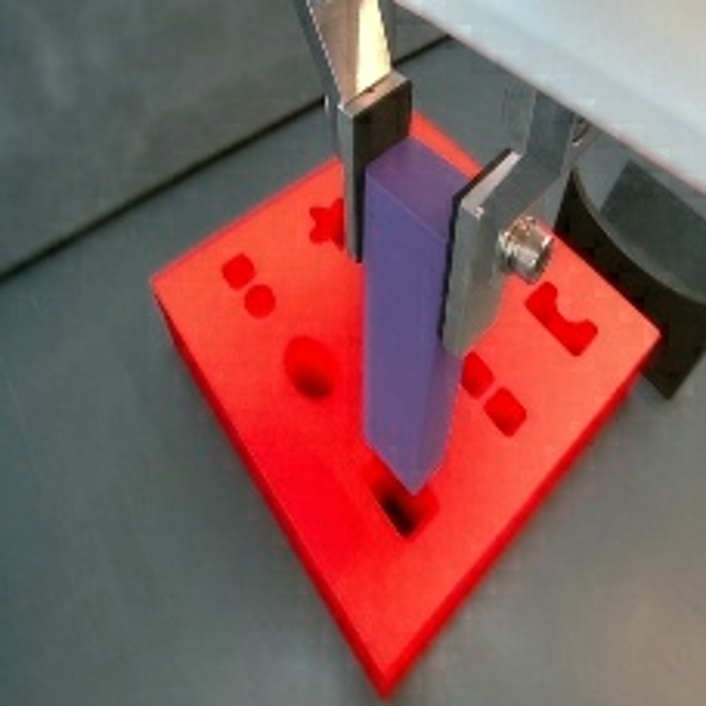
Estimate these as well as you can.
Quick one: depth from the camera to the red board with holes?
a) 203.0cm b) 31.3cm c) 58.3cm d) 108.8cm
b)
